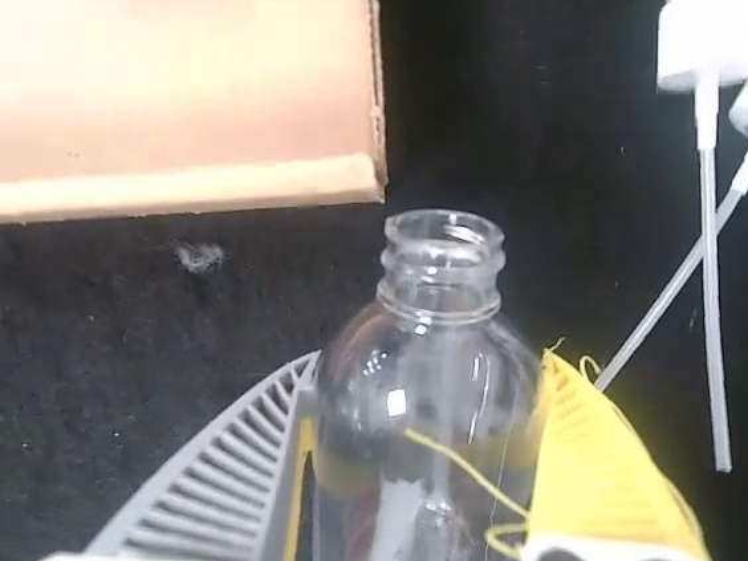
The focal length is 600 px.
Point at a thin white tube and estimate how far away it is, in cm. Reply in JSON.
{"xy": [706, 155], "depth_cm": 17.2}
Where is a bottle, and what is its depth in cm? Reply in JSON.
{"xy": [429, 361], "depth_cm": 10.7}
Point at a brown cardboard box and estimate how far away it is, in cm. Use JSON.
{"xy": [157, 96], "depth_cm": 17.5}
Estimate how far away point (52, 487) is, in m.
0.18
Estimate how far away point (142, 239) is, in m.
0.18
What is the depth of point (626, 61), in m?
0.17
